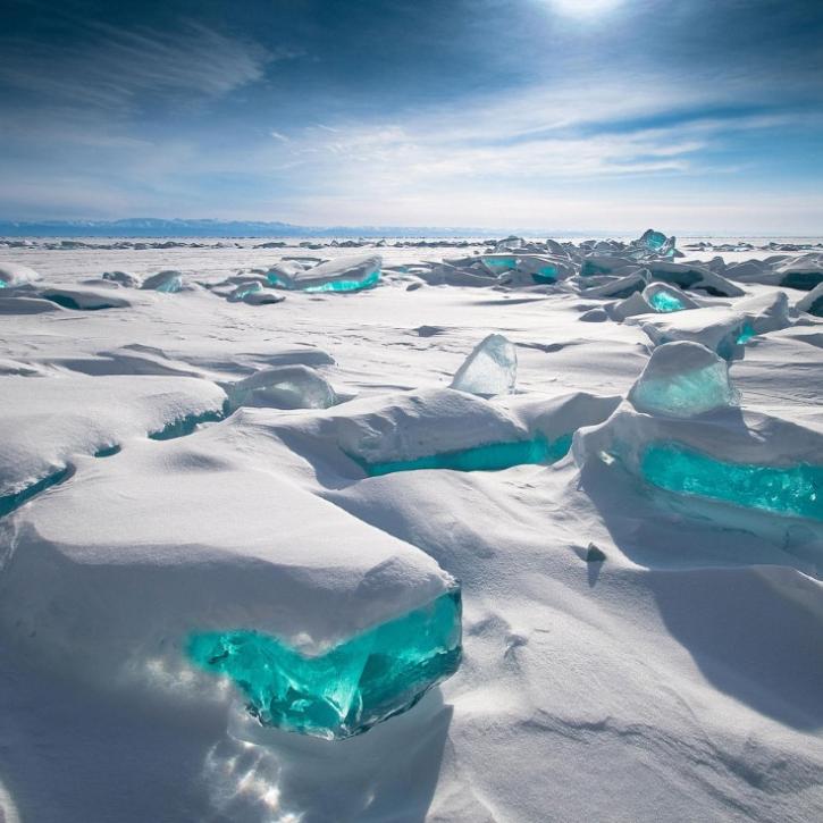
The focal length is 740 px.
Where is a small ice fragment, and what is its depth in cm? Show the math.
Location: (283, 389)
Edges: (225, 389), (333, 388)
Size in pixels = sqrt((333 - 225)^2 + (389 - 388)^2) = 108 px
Real size: about 51.5 cm
Depth = focal length * real size / size in pixels = 740 * 51.5 / 108 = 352.9 cm
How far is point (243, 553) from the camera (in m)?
2.031
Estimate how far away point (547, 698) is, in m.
1.975
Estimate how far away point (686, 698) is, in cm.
200.2
